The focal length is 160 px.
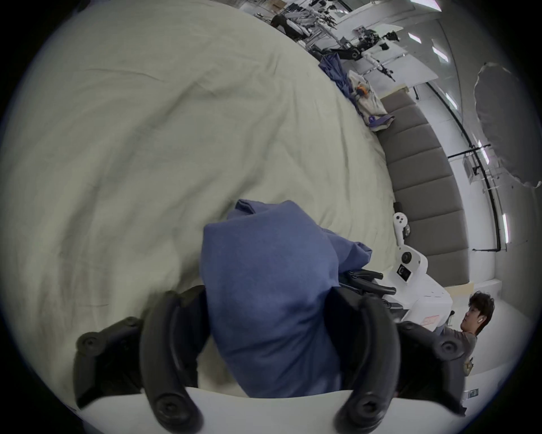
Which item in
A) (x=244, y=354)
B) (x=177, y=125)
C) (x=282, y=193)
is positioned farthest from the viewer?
(x=282, y=193)

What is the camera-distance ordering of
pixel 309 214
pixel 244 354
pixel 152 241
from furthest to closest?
pixel 309 214 > pixel 152 241 > pixel 244 354

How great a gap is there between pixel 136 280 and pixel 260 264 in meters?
0.08

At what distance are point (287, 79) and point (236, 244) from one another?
34.2cm

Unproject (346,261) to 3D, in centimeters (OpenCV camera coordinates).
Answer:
(8.2, 4.7, 15.8)

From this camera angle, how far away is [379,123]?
624mm

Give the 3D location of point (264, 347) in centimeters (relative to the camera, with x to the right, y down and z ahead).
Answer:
(-0.4, 6.8, 6.6)

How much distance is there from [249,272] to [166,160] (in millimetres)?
101

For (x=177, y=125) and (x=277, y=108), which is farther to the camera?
(x=277, y=108)

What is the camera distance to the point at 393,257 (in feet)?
1.46

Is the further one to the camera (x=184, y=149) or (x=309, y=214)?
(x=309, y=214)

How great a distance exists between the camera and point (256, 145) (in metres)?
0.16

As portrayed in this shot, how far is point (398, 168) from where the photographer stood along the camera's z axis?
0.62 m

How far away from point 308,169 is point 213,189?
0.14 m

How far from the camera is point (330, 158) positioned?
0.845 ft

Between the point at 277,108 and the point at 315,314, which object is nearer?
the point at 315,314

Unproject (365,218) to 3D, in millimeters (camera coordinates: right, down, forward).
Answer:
(208, 2, 313)

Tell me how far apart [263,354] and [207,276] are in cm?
5.3

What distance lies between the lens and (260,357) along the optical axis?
6.5cm

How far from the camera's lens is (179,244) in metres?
0.10

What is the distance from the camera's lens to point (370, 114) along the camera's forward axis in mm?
611

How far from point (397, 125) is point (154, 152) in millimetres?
1049

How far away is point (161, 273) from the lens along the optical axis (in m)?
0.09
